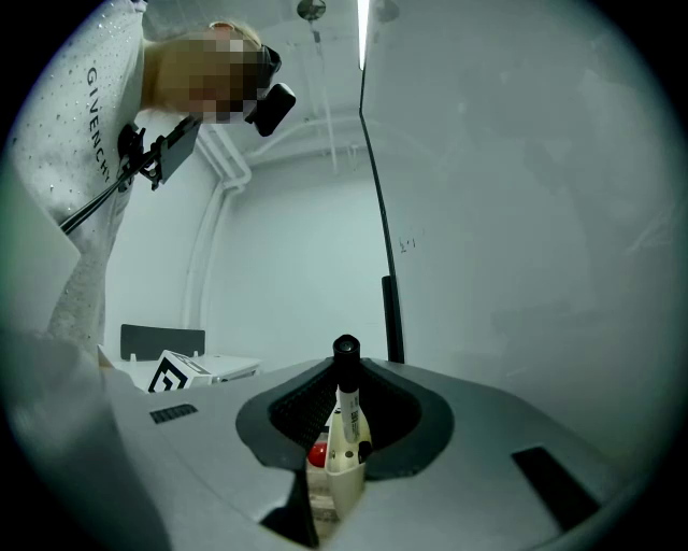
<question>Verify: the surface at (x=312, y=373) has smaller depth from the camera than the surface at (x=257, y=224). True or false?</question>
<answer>true</answer>
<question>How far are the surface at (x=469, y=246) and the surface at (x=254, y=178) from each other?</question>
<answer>2.88 meters</answer>
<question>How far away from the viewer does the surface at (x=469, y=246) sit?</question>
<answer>0.10 meters</answer>
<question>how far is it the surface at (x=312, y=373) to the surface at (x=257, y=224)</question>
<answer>2.18 meters</answer>
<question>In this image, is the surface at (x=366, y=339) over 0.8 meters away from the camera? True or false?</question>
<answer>true</answer>
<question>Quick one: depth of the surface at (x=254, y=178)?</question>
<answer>2.10 meters</answer>
